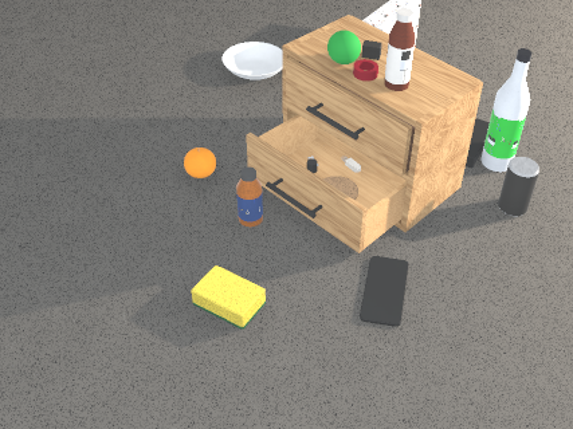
How much is the distance from the spot at column 481, row 138 to the bowl near column 252, row 59?
Answer:
0.67 m
Please tell me the depth of the spot at column 481, row 138 as seen from the camera.
Answer:
1.62 m
Please estimate how far the bottle near column 250, row 199 lies from the spot at column 63, row 137.
Answer:
0.52 m
I need to know if the bowl near column 252, row 59 is closer than 3 m to the camera. Write 1 for yes and 0 for no.
Answer:
1
